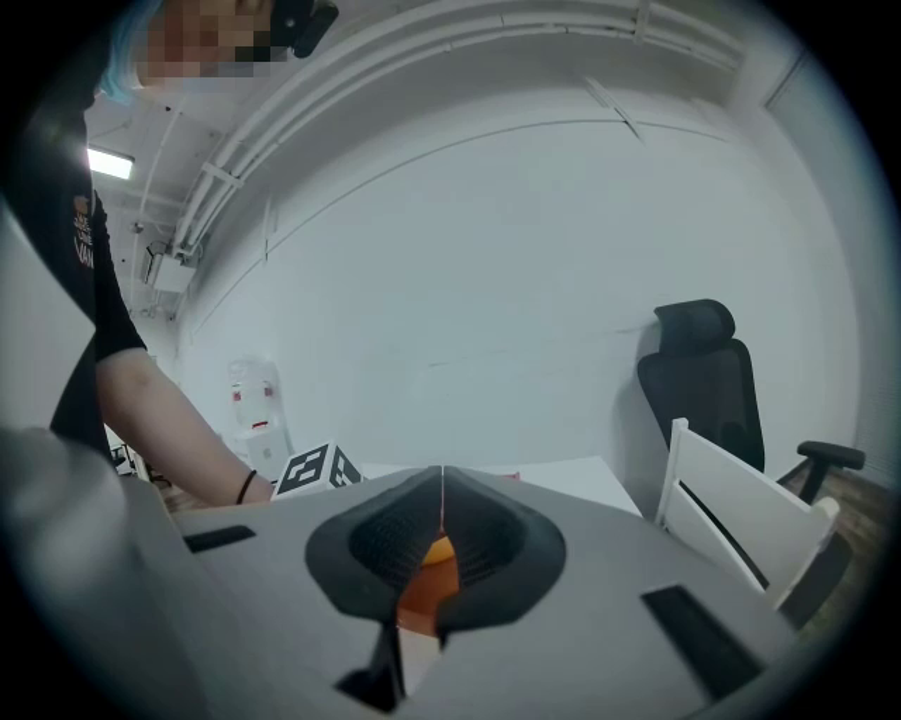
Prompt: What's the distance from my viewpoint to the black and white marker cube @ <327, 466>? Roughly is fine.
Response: 16 centimetres

